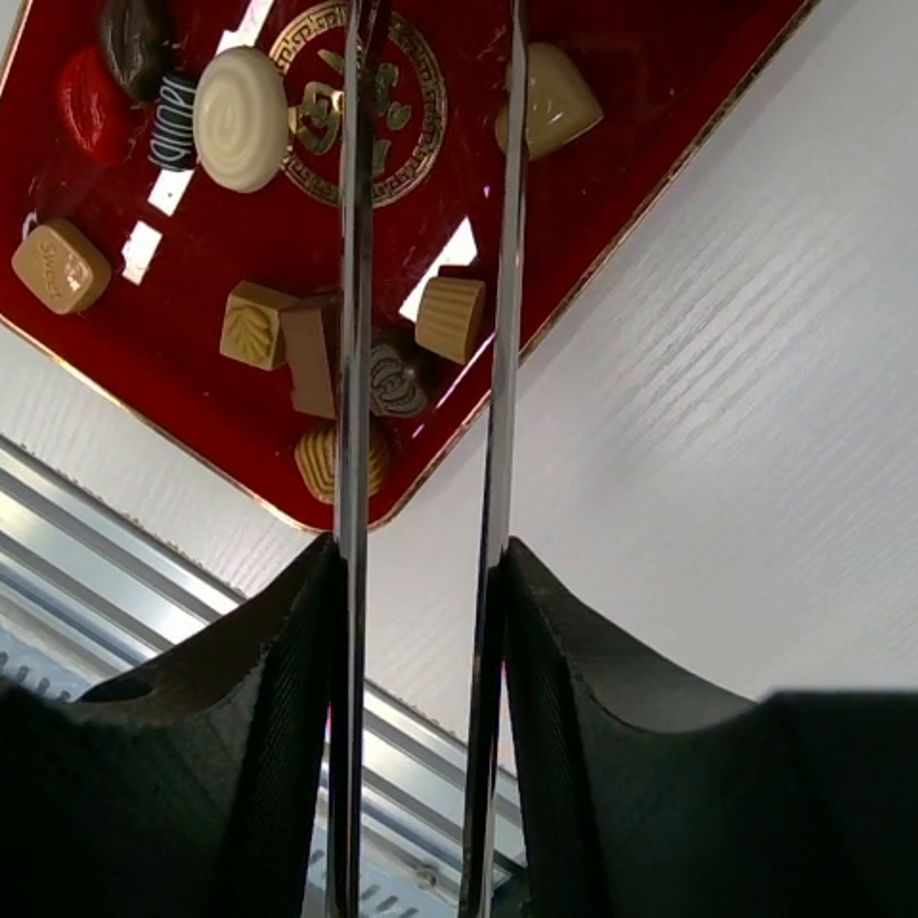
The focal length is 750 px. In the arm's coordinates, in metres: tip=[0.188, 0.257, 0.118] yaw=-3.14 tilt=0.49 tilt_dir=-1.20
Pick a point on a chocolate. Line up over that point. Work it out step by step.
Chocolate: at (144, 62)
Spot straight below the gripper: (478, 405)
Offset right in the image: about -0.098 m
Offset up in the image: about 0.093 m
Image right, in the arm's axes = (cos(yaw), sin(yaw)) = (cos(-3.14), sin(-3.14)) = (-1.000, -0.002)
Image up, in the arm's axes = (-sin(yaw), cos(yaw)) = (0.002, -1.000)
Move = offset right * image right + offset up * image up = -0.098 * (-1.000, -0.002) + 0.093 * (0.002, -1.000) = (0.098, -0.093) m
Target = tip + move = (0.188, 0.257) + (0.098, -0.093) = (0.286, 0.164) m
Length of the move = sqrt(0.098^2 + (-0.093)^2) = 0.135 m
Lined up to begin with (within 0.02 m)? 0.135 >= 0.02, so no
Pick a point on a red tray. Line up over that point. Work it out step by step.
Red tray: at (666, 65)
Spot straight below the gripper: (478, 405)
Offset right in the image: about 0.044 m
Offset up in the image: about 0.093 m
Image right, in the arm's axes = (cos(yaw), sin(yaw)) = (cos(-3.14), sin(-3.14)) = (-1.000, -0.002)
Image up, in the arm's axes = (-sin(yaw), cos(yaw)) = (0.002, -1.000)
Move = offset right * image right + offset up * image up = 0.044 * (-1.000, -0.002) + 0.093 * (0.002, -1.000) = (-0.044, -0.093) m
Target = tip + move = (0.188, 0.257) + (-0.044, -0.093) = (0.144, 0.164) m
Length of the move = sqrt((-0.044)^2 + (-0.093)^2) = 0.103 m
Lined up to begin with (within 0.02 m)? 0.103 >= 0.02, so no
